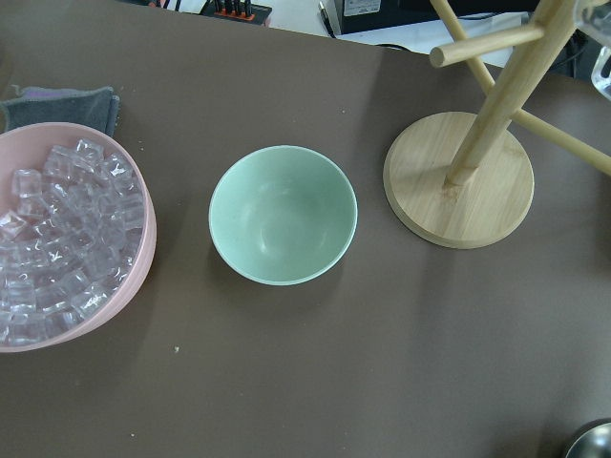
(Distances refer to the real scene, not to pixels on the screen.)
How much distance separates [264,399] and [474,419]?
0.609ft

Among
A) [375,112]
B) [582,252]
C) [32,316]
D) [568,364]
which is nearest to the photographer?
[32,316]

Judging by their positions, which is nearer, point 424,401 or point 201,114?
point 424,401

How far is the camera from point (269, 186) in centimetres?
44.1

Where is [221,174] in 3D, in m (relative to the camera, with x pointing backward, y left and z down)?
(-0.475, 0.092, -0.058)

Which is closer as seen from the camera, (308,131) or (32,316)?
(32,316)

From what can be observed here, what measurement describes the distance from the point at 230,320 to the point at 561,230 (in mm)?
338

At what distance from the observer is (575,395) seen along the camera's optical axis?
389mm

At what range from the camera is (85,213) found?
0.411 meters

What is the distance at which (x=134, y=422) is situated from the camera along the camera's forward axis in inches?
15.75

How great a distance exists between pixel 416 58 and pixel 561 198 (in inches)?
8.70

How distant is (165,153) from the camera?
0.487m

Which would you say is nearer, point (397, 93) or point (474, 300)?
point (474, 300)

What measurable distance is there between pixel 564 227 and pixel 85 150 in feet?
1.524

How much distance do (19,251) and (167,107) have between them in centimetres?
21.6

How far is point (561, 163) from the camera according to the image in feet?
1.508

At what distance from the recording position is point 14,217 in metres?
0.423

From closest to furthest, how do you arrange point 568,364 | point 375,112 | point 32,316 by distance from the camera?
point 32,316
point 568,364
point 375,112

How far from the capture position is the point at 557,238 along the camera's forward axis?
1.428 feet

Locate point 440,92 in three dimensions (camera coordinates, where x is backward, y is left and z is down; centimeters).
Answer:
(-49.4, -15.0, -15.2)

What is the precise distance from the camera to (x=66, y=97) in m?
0.505

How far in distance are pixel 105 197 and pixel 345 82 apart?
0.934ft

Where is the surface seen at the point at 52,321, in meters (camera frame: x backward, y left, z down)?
(-0.359, 0.208, 0.076)
